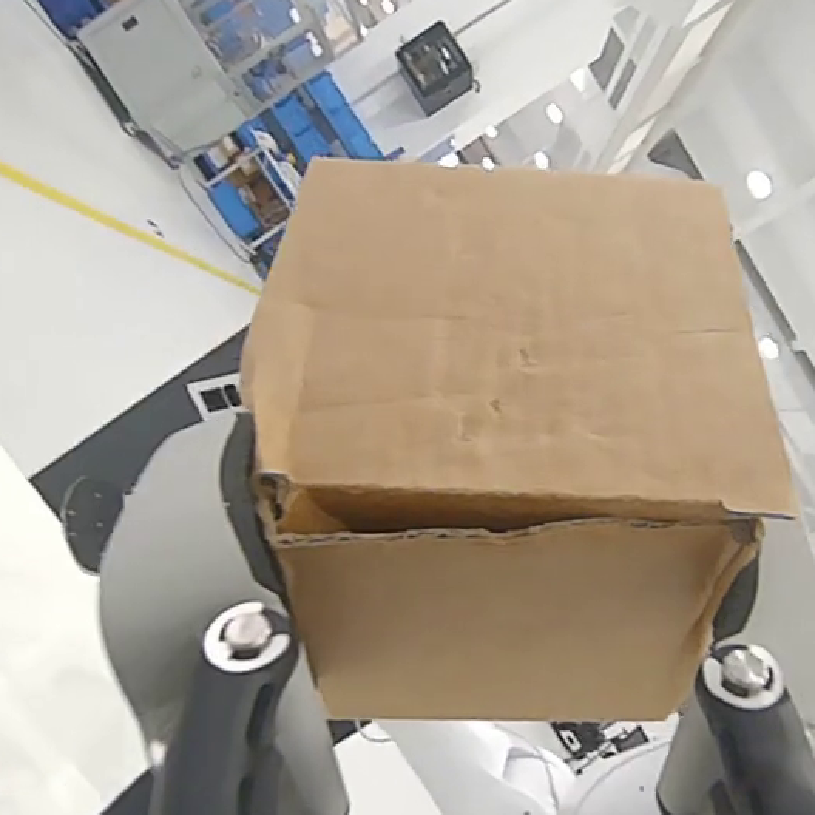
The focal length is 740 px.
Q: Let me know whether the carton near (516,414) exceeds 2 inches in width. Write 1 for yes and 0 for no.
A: 1
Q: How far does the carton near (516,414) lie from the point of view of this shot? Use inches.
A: 4.2 inches.
